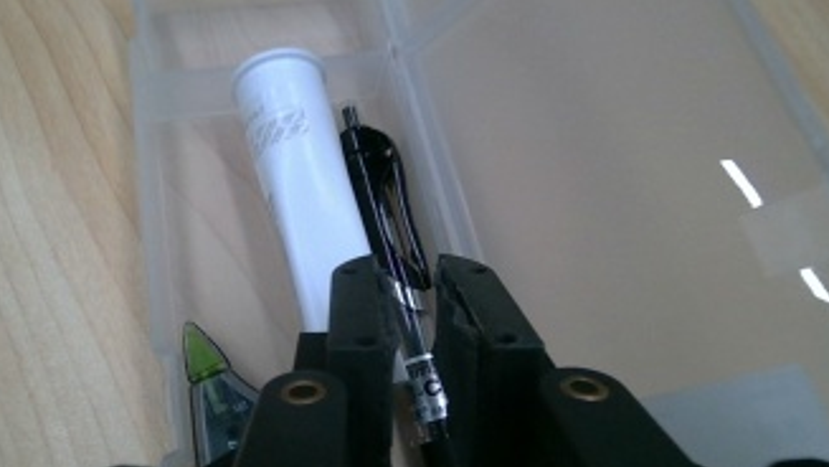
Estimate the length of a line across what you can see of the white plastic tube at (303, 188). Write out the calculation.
Physical size ≈ 1.8 cm
Opposite edges: (270, 198), (345, 176)
Apparent size = √((345 − 270)² + (198 − 176)²) = 78 px
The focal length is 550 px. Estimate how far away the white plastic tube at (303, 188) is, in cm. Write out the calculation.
Distance = focal length × physical size / apparent size = 550 × 1.8 / 78 = 12.7 cm
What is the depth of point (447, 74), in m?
0.18
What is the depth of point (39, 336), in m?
0.14
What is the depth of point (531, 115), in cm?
17.5
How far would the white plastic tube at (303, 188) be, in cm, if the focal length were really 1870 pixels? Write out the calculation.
Distance = focal length × physical size / apparent size = 1870 × 1.8 / 78 = 43.2 cm
